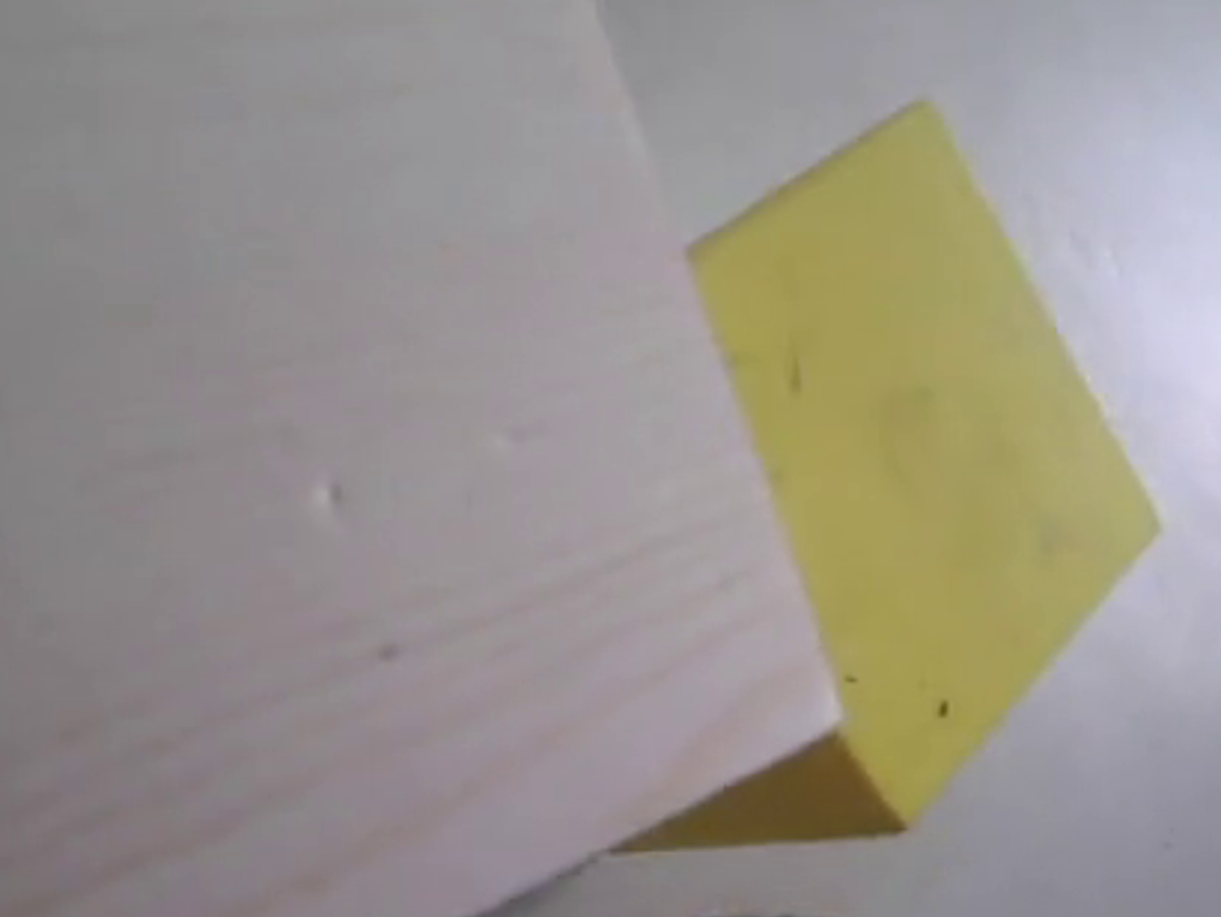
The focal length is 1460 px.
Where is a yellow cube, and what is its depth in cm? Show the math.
Position in the image: (960, 492)
Edges: (881, 832), (951, 142)
Apparent size = sqrt((951 - 881)^2 + (832 - 142)^2) = 694 px
Physical size: about 8.0 cm
Distance = focal length * physical size / apparent size = 1460 * 8.0 / 694 = 16.8 cm
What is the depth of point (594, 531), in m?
0.108
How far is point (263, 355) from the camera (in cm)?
9.4
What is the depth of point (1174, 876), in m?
0.268
